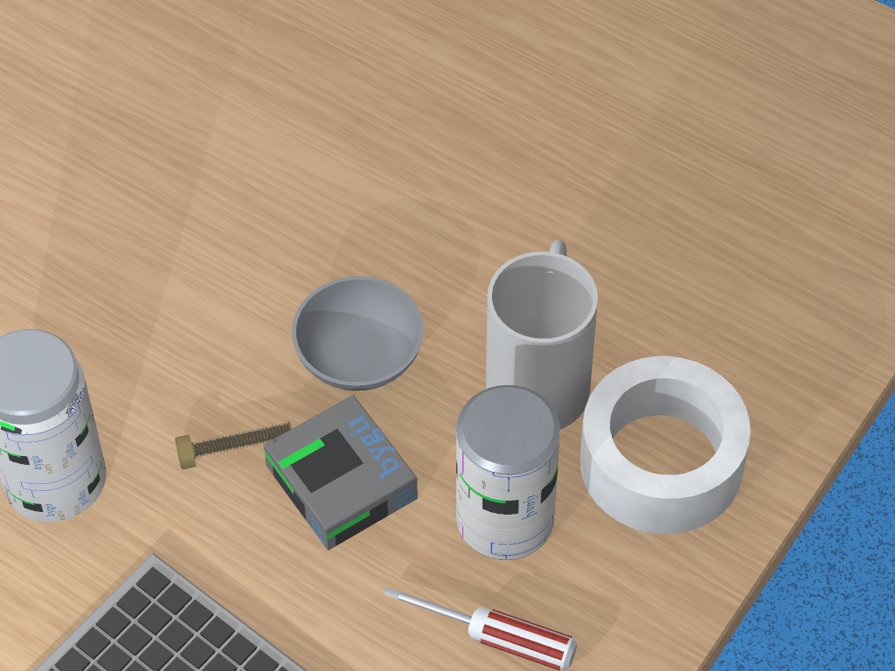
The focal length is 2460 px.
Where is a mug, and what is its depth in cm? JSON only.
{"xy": [543, 312], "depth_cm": 169.6}
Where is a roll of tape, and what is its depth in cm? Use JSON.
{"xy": [675, 398], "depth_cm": 168.4}
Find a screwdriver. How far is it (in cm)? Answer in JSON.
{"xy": [507, 632], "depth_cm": 158.8}
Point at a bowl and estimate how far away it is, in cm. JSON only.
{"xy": [357, 333], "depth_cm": 173.8}
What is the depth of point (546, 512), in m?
1.609
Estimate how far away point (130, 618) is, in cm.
160.4
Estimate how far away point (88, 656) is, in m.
1.588
